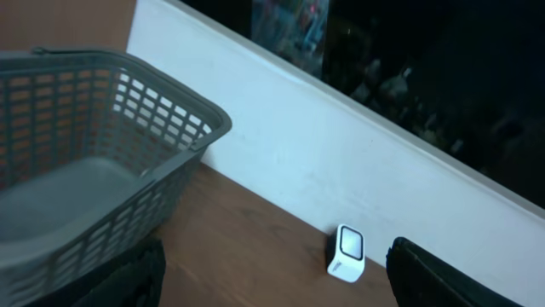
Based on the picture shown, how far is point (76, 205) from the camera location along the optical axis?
0.52 metres

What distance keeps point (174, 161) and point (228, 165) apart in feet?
1.55

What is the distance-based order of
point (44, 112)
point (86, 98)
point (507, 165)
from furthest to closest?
1. point (507, 165)
2. point (86, 98)
3. point (44, 112)

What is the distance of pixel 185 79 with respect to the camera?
0.77m

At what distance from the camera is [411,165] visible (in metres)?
0.72

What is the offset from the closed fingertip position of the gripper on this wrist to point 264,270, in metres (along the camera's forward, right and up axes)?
(0.539, -0.022, -0.235)

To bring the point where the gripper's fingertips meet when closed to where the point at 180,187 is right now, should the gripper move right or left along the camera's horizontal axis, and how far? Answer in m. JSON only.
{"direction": "left", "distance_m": 0.173}

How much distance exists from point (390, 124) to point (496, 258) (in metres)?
0.49

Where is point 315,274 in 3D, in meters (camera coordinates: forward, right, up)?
(0.697, 0.104, -0.304)

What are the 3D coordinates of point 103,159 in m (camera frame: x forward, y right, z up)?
(0.634, -0.395, -0.014)

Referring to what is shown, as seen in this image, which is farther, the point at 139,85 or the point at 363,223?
the point at 363,223

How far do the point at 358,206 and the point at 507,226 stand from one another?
1.258 feet

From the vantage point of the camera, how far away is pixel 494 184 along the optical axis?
71.8 cm

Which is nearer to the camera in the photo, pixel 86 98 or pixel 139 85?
pixel 86 98

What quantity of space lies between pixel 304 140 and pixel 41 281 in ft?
1.99

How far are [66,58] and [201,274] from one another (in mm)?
460

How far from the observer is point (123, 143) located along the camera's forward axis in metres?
0.62

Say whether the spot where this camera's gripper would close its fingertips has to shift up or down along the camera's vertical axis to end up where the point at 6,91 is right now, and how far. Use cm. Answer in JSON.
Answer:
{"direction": "up", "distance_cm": 12.2}

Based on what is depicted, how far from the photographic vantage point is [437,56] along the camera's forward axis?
2.149ft

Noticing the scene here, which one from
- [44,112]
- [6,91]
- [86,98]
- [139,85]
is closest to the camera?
[6,91]

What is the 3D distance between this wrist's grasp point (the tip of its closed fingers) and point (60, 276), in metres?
0.31

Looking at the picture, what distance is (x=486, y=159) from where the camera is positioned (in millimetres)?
717

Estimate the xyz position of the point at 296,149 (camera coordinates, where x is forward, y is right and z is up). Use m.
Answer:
(0.774, 0.063, 0.012)

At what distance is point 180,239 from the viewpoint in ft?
1.97

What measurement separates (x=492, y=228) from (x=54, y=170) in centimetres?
105.8

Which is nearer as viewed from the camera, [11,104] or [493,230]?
[11,104]

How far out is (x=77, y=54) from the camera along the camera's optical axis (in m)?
0.47
